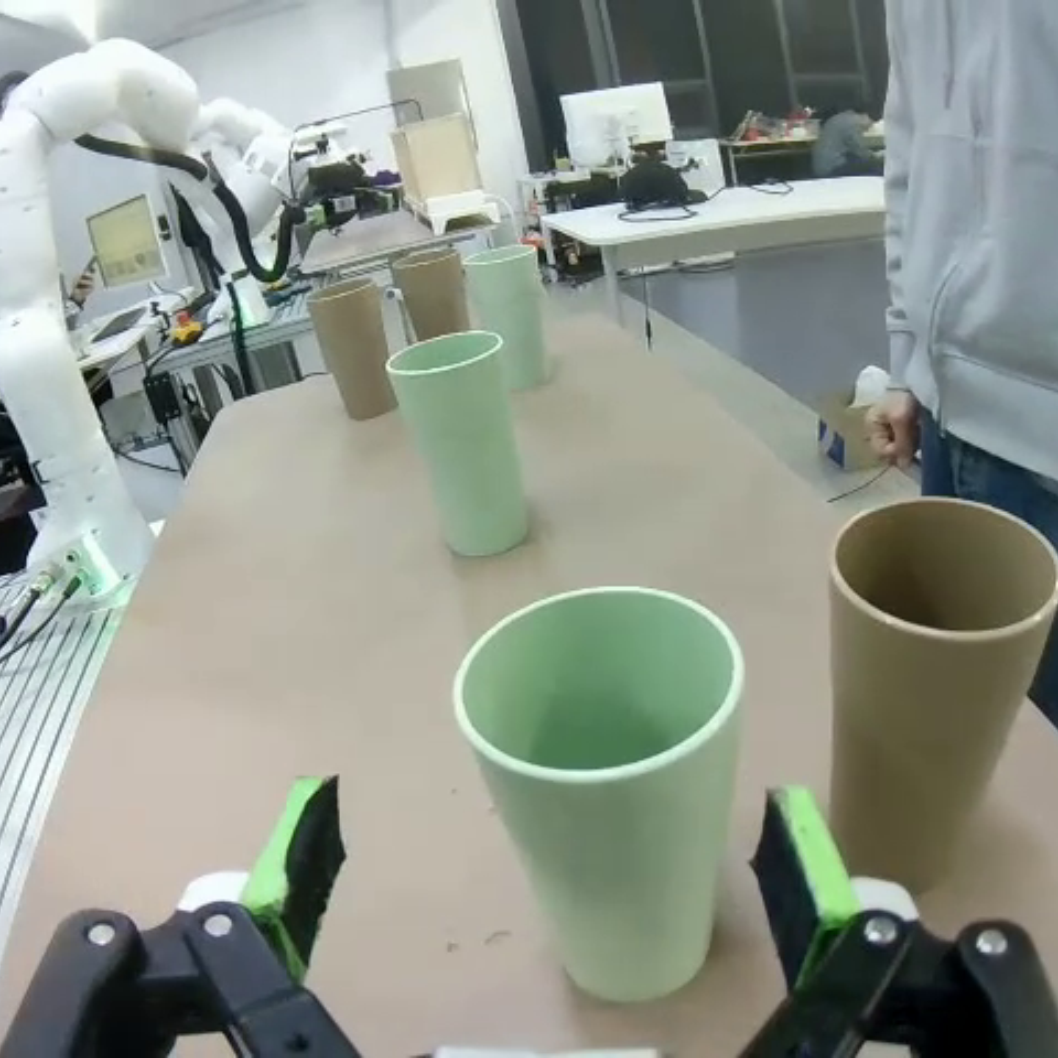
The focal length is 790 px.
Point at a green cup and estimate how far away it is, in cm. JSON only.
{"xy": [446, 380], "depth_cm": 53.6}
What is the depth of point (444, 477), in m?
0.589
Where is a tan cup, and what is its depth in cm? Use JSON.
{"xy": [946, 585], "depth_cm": 28.3}
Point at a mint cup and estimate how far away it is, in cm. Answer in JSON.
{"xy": [598, 695], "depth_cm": 28.7}
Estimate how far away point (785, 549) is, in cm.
55.2
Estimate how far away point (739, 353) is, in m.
3.562
